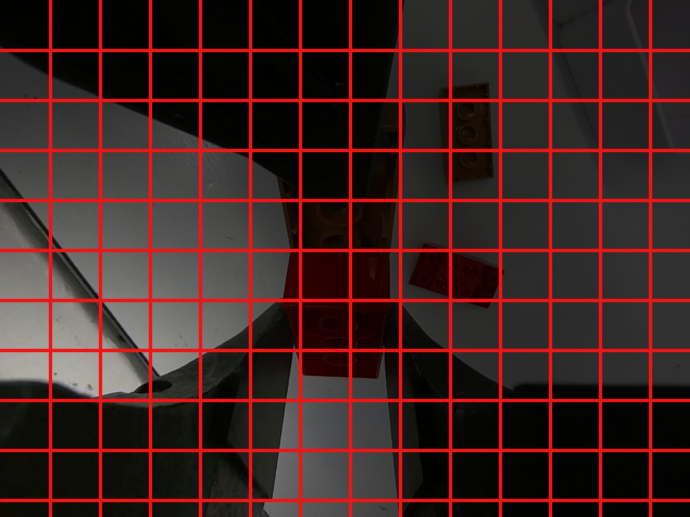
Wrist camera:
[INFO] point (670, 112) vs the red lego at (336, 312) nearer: the red lego at (336, 312)
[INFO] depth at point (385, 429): 35.5 cm
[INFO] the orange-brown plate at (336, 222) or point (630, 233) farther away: point (630, 233)
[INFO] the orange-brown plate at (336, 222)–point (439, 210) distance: 20.2 cm
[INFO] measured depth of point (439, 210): 31.1 cm
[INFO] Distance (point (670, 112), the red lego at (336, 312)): 29.9 cm
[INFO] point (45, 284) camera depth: 30.8 cm
